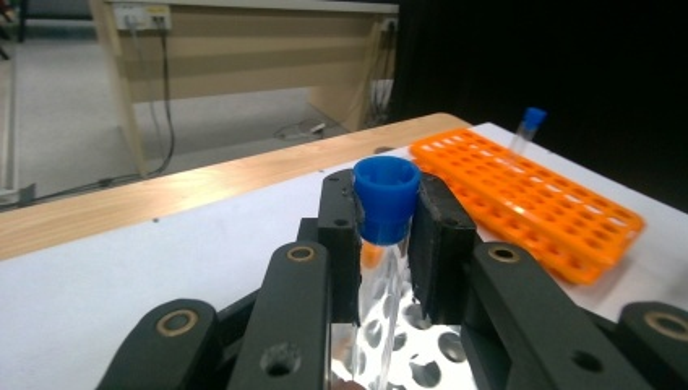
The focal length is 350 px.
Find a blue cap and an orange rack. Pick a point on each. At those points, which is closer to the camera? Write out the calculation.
Blue cap: at (385, 174), depth ≈ 11.5 cm
Orange rack: at (576, 231), depth ≈ 33.7 cm
Comparison: 11.5 < 33.7
Closer: blue cap
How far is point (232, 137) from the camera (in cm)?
188.9
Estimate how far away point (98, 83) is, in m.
2.301
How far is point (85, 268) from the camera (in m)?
0.284
